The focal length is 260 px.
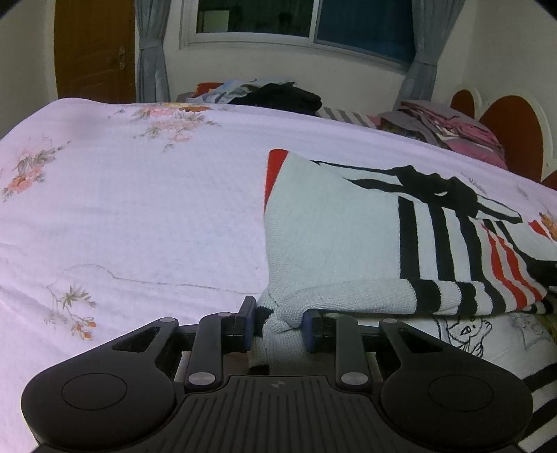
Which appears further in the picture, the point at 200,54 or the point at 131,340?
the point at 200,54

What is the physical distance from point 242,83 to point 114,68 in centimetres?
112.3

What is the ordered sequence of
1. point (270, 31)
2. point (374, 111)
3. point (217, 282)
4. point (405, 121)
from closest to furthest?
point (217, 282) < point (405, 121) < point (270, 31) < point (374, 111)

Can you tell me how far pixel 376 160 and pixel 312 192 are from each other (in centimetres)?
16.4

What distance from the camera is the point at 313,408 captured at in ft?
0.166

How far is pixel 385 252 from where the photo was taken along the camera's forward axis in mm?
191

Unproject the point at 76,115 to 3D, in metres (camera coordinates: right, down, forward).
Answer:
(-0.392, -0.245, 0.345)

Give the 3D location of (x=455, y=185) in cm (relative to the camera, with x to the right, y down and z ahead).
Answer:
(26.7, -8.5, 31.9)

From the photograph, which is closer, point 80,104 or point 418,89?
point 80,104

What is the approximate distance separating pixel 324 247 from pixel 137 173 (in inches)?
8.45

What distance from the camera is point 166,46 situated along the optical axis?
1279 mm

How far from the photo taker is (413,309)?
0.491 feet

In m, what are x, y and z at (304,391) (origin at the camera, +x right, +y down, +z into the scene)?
(0.007, 0.037, 0.057)

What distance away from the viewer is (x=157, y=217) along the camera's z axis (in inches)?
8.13

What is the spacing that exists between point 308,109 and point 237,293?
1.209m

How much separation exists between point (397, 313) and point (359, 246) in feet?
0.201

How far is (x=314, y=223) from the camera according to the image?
20.6 centimetres

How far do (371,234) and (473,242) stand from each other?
0.390 feet

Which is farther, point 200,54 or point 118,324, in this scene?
point 200,54

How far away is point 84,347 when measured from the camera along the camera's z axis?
0.115 metres

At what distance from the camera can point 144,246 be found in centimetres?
18.1

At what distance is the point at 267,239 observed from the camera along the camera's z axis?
0.645 ft

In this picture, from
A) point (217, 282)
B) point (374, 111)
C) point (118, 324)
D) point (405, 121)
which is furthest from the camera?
point (374, 111)
